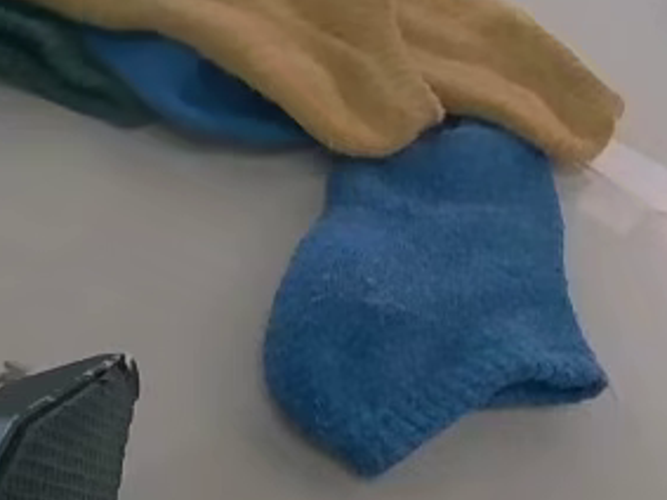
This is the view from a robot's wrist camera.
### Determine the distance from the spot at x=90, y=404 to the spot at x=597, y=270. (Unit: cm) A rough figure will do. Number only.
24

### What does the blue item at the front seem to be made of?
It seems to be made of soft, fuzzy knitted fabric.

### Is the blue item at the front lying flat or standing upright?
It is lying flat on the pale surface.

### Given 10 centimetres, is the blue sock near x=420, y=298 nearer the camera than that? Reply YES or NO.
NO.

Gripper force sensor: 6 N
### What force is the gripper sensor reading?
6 N

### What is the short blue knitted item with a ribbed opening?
An ankle sock

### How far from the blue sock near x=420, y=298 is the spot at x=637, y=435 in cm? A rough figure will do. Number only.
7

